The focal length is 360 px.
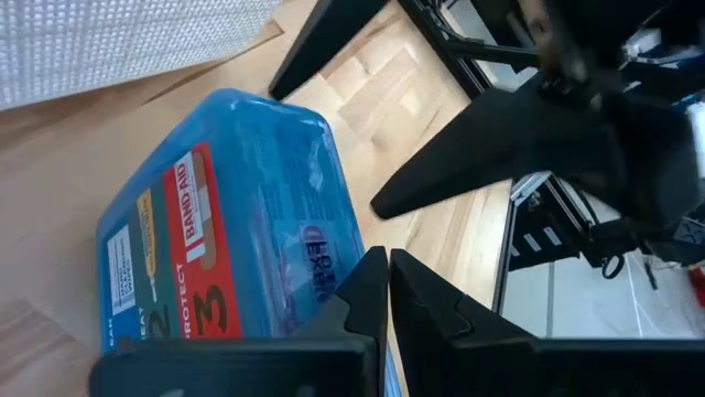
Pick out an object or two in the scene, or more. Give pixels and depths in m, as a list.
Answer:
- pouch (220, 221): 0.096 m

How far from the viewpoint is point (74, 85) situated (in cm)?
17.1

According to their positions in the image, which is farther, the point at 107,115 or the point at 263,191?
the point at 107,115

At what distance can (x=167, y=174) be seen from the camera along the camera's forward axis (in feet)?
0.376

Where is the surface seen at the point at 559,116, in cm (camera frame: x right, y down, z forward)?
(5.8, -2.5, 10.2)

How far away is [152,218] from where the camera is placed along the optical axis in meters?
0.121

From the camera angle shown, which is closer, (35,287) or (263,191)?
(263,191)

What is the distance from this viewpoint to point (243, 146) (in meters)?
0.095

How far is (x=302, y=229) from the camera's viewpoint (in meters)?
0.099

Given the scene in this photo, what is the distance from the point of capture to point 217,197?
9.7cm

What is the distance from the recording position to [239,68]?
9.74 inches

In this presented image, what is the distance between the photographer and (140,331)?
0.408ft

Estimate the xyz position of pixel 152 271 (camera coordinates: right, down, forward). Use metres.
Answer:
(-0.069, 0.024, 0.120)

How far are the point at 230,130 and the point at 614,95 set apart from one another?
4.29 inches

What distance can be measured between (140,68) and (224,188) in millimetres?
147

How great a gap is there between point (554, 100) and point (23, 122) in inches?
8.50

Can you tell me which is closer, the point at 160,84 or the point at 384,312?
the point at 384,312

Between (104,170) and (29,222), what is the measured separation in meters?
0.037
